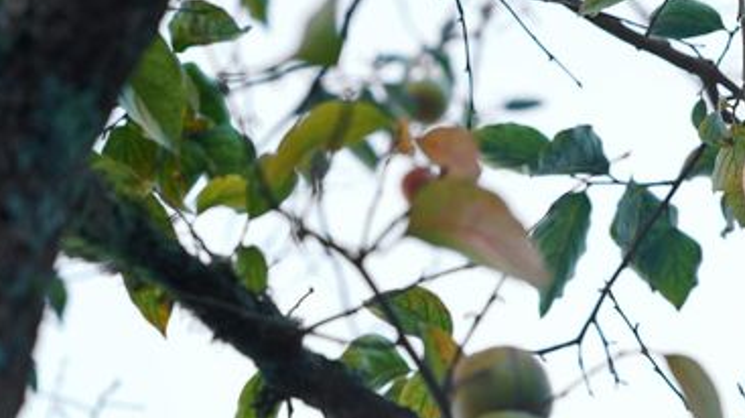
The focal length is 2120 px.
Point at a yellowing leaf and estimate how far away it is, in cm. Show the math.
Position in the image: (476, 228)
Endpoints: (419, 193), (549, 274)
Apparent span = sqrt((549 - 419)^2 + (274 - 193)^2) = 153 px
Actual span ≈ 8.7 cm
Depth = focal length * actual span / apparent span = 2120 * 8.7 / 153 = 120.5 cm
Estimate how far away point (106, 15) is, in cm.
105.7
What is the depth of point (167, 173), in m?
1.574
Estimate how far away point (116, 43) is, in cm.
106.2
